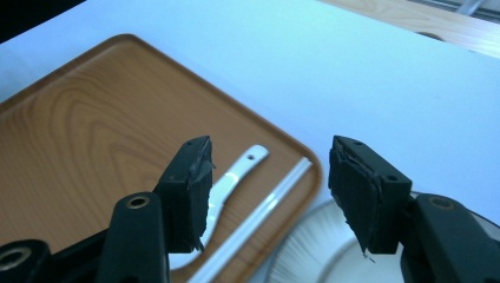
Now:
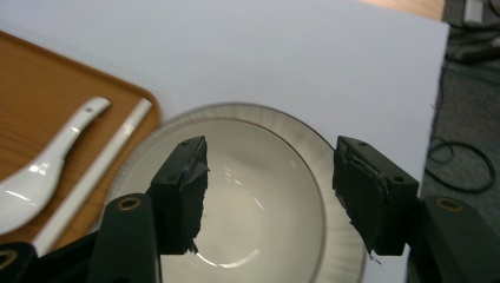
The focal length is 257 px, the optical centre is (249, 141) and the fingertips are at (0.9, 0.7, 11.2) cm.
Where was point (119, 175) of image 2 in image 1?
[288, 247]
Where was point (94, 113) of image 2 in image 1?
[256, 162]
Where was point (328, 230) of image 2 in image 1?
out of view
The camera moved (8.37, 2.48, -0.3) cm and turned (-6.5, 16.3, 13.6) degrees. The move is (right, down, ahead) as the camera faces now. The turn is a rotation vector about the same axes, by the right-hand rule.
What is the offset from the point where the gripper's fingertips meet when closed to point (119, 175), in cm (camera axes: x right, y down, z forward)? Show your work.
Same point in image 1: (288, 247)
Lens distortion: small
With the camera's turn undone = (288, 247) rotated by (6.5, -16.3, -13.6) degrees = (234, 210)
Disparity in x = 234 − 119 = 115 px
Pixels from centre = 234 − 249 = -15 px
Depth = (focal length × move right − pixels from centre × move ahead) / disparity = (257 × 8.37 − (-15) × (-0.3)) / 115 = (2151.09 − 4.5) / 115 = 2146.59 / 115 = 18.7 cm
Right of the camera = (x − centre x) × depth / focal length = (119 − 249) × 18.7 / 257 = -9.5 cm
Down from the camera = (y − centre y) × depth / focal length = (175 − 141) × 18.7 / 257 = 2.5 cm
From the fingertips = (right, down, depth) − fingertips = (-9.5, 2.5, 18.7) − (0.9, 0.7, 11.2) = (-10.4, 1.8, 7.5) cm
Between the fingers? no
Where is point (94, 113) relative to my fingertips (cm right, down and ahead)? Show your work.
Same point in image 1: (256, 162)
Lens distortion: small
With the camera's turn undone = (256, 162) rotated by (6.5, -16.3, -13.6) degrees = (184, 140)
Disparity in x = 184 − 94 = 90 px
Pixels from centre = 184 − 249 = -65 px
Depth = (focal length × move right − pixels from centre × move ahead) / disparity = (257 × 8.37 − (-65) × (-0.3)) / 90 = (2151.09 − 19.5) / 90 = 2131.59 / 90 = 23.7 cm
Right of the camera = (x − centre x) × depth / focal length = (94 − 249) × 23.7 / 257 = -14.3 cm
Down from the camera = (y − centre y) × depth / focal length = (113 − 141) × 23.7 / 257 = -2.6 cm
From the fingertips = (right, down, depth) − fingertips = (-14.3, -2.6, 23.7) − (0.9, 0.7, 11.2) = (-15.2, -3.3, 12.5) cm
Between the fingers? no
